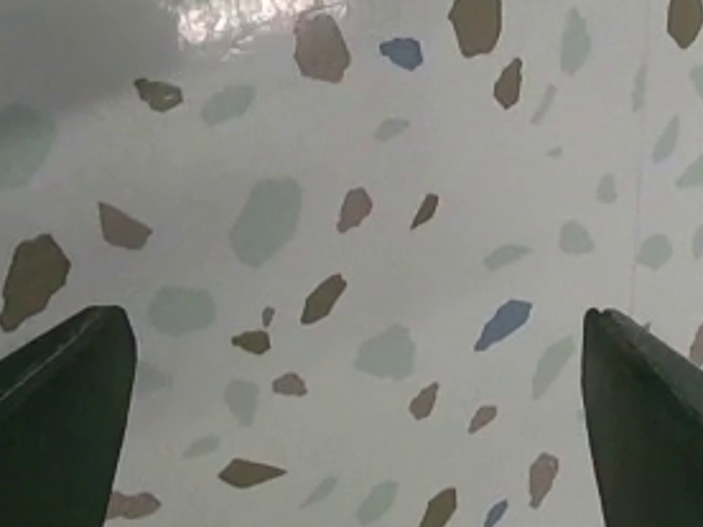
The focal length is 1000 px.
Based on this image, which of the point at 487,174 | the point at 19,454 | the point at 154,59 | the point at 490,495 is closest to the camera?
the point at 19,454

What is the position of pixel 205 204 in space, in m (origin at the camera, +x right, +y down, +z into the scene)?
(-0.030, -0.012, 0.208)

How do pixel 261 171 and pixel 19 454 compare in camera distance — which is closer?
pixel 19 454

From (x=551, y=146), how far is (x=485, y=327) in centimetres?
5.2

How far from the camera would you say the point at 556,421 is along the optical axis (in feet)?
0.998

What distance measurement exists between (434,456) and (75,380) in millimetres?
172

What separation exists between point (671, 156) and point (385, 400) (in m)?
0.107

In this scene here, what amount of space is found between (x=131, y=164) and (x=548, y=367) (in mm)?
147

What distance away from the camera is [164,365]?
0.221 m

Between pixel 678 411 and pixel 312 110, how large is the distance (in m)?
0.127

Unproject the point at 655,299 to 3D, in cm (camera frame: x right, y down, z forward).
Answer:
(9.4, 1.1, 30.4)

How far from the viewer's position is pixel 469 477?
29.4cm

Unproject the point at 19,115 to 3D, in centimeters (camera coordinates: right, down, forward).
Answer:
(-6.0, -2.7, 18.0)

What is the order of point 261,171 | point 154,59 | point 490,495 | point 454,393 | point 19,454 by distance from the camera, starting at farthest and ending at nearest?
point 490,495
point 454,393
point 261,171
point 154,59
point 19,454

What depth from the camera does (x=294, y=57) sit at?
20.3 cm

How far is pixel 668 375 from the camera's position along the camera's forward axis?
112mm

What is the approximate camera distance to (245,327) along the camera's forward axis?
228 mm

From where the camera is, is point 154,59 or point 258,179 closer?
point 154,59

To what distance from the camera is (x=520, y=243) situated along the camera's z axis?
262 mm

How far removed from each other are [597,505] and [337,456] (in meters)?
0.118

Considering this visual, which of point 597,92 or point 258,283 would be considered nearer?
point 258,283

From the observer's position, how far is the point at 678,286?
30.7cm

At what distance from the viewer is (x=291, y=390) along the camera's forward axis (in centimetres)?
24.4
